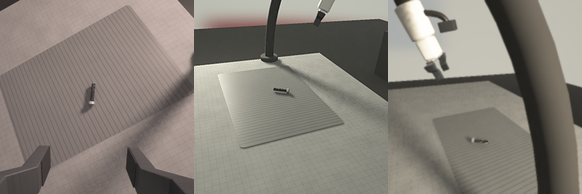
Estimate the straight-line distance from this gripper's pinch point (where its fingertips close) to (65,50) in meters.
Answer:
0.389

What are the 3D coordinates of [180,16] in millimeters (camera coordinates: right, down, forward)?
(251, -243, 409)

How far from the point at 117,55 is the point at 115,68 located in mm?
41

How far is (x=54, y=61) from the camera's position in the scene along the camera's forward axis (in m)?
0.417

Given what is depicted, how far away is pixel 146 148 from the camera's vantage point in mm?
341

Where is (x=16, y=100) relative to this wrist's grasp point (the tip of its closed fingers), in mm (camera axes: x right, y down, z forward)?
(-251, -39, 298)

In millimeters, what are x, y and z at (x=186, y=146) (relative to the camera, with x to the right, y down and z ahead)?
(220, 123, 334)

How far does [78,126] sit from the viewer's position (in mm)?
366

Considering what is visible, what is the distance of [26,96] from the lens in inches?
15.76

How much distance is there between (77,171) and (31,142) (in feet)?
0.515

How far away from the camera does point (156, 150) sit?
338mm

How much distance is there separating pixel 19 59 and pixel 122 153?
1.456 ft

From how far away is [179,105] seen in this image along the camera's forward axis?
1.168ft

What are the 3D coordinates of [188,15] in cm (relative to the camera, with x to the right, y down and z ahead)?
(27.2, -24.4, 40.7)

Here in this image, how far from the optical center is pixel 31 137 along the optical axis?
1.221 ft

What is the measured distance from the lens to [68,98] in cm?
38.6

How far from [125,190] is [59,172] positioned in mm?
176

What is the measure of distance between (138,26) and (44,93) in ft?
1.185

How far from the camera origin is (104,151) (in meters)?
0.349

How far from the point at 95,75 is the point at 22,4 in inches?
16.28
